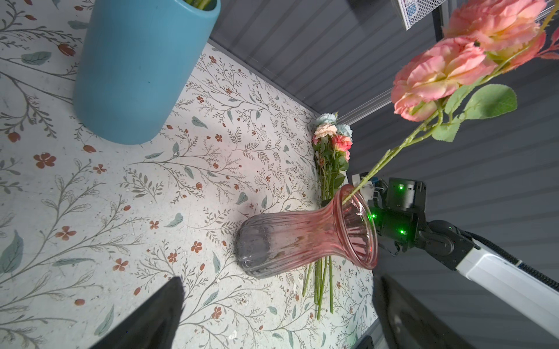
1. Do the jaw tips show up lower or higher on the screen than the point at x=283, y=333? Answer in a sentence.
The jaw tips are higher in the photo.
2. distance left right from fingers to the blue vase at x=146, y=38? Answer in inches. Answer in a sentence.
Taken left-right from the claw, the blue vase at x=146, y=38 is located 4.1 inches to the left.
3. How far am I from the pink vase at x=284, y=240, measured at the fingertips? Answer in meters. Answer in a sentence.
The separation between the fingertips and the pink vase at x=284, y=240 measures 0.191 meters.
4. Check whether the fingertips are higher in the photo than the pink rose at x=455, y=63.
No.
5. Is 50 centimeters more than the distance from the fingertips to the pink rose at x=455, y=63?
Yes
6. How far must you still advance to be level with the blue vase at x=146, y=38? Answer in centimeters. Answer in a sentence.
The approach depth from the fingertips to the blue vase at x=146, y=38 is about 12.7 centimeters.
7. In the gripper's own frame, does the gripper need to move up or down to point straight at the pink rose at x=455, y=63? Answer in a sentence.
In the gripper's frame, pointing straight at the pink rose at x=455, y=63 requires the gripper to move up.
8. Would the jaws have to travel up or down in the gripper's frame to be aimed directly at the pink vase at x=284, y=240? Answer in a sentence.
For pointing at the pink vase at x=284, y=240, the required vertical shift in the end effector's frame is down.
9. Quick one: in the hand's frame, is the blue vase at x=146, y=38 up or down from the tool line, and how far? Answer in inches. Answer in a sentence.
In the tool frame, the vertical correction needed to align with the blue vase at x=146, y=38 is 4.3 inches up.
